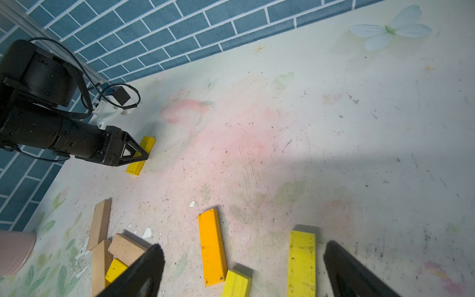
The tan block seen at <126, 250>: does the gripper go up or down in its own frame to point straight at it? Down
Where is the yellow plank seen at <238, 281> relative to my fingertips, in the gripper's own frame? Left by 0.2 cm, down by 13.6 cm and forward by 5.6 cm
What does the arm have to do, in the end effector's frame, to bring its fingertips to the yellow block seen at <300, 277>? Right by 6.7 cm, down by 10.9 cm and forward by 4.6 cm
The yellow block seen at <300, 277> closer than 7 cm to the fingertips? No
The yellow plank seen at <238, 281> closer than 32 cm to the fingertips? Yes
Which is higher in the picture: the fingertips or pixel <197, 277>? The fingertips
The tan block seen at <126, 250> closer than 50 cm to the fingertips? Yes
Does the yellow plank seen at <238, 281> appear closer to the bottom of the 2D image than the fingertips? Yes
